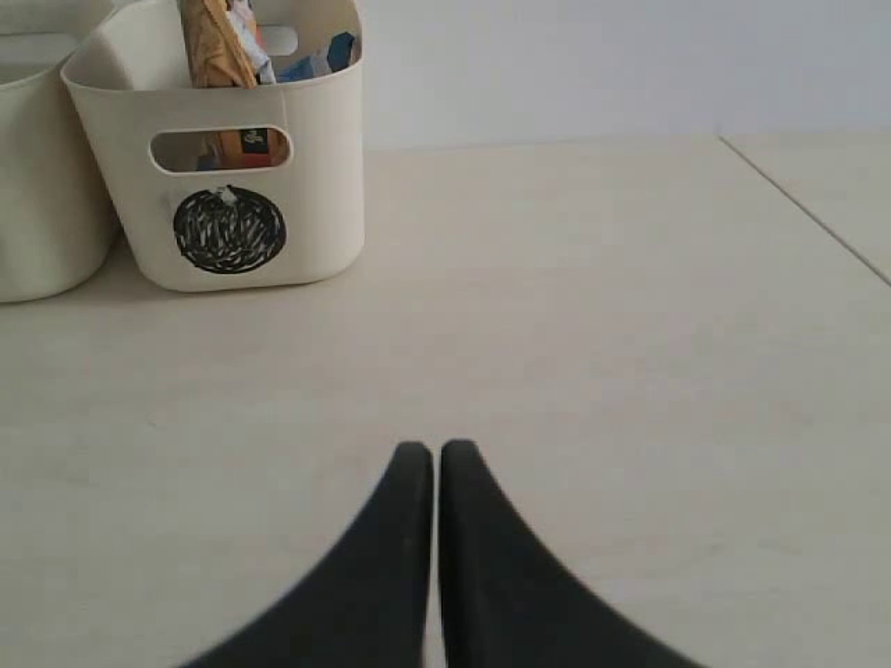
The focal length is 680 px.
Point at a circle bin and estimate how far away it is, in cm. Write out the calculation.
Position in the image: (327, 166)
Edges: (90, 147), (362, 143)
Size in the image = √((362 - 90)² + (147 - 143)²) = 272 px
Physical size ≈ 16.1 cm
Distance = focal length · physical size / size in the image = 680 · 16.1 / 272 = 40.3 cm
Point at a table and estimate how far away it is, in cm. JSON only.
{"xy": [808, 208], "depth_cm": 56.6}
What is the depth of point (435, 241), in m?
0.528
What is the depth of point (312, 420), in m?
0.374
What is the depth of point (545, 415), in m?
0.374
